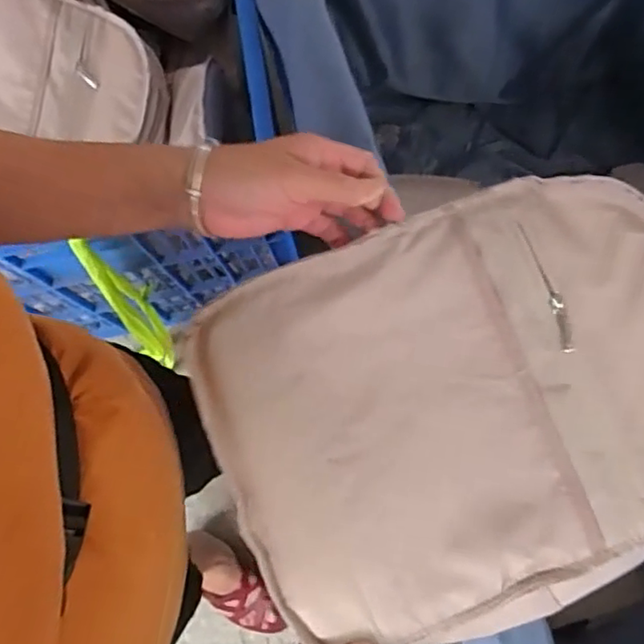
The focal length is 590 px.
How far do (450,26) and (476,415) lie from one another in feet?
2.98

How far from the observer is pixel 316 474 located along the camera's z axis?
1.423ft

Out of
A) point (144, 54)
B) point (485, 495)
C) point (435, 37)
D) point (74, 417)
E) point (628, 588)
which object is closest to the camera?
point (74, 417)

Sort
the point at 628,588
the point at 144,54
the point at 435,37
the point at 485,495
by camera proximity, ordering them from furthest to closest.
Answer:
the point at 435,37 > the point at 628,588 > the point at 144,54 > the point at 485,495

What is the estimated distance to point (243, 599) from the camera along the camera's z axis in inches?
43.37

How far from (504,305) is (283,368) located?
0.17 metres

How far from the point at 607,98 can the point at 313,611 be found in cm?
130.4

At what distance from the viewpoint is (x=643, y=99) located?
1252 millimetres

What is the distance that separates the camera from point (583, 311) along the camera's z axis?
1.298 ft

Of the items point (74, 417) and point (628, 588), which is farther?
point (628, 588)

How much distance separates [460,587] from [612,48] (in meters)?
1.29

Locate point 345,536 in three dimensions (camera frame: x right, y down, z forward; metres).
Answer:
(0.018, 0.155, 0.425)

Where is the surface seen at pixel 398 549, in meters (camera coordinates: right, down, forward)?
(0.055, 0.163, 0.417)

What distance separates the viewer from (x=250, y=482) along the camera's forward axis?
1.431ft

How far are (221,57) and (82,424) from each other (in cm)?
83.5

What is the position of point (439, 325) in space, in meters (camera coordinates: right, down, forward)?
(0.086, 0.003, 0.423)

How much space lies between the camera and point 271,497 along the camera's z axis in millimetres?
433

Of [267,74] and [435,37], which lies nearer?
[267,74]

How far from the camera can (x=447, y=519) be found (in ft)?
1.35

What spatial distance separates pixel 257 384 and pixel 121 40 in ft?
2.07

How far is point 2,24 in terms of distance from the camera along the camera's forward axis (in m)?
0.82

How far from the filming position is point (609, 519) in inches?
14.89
